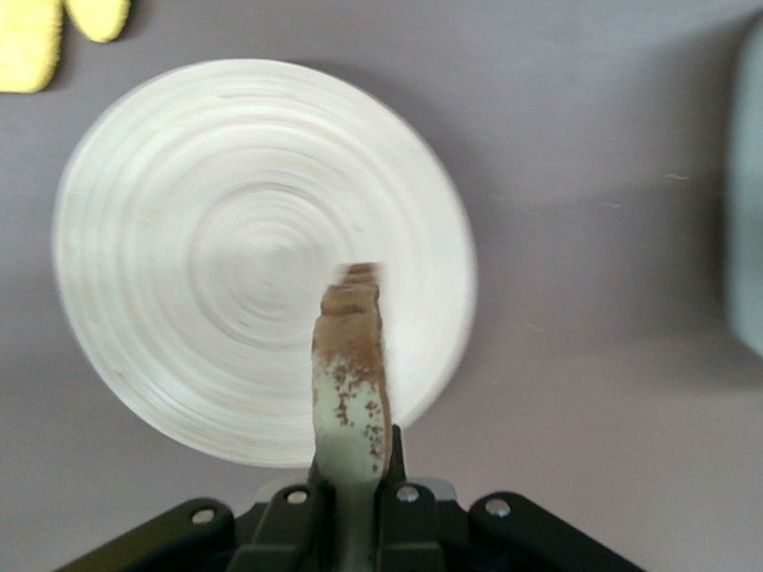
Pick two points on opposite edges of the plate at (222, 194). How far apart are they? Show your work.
Physical span ≈ 30.0 cm
Opposite edges: (75, 331), (451, 185)
Apparent span = √((451 - 75)² + (331 - 185)²) = 403 px
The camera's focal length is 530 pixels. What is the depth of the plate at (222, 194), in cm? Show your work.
Distance = focal length × physical span / apparent span = 530 × 30.0 / 403 = 39.5 cm
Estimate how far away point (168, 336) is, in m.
0.415
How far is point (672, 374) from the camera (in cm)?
42.2
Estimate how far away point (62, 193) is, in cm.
36.6
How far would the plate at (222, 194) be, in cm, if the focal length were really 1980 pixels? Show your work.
Distance = focal length × physical span / apparent span = 1980 × 30.0 / 403 = 147.4 cm
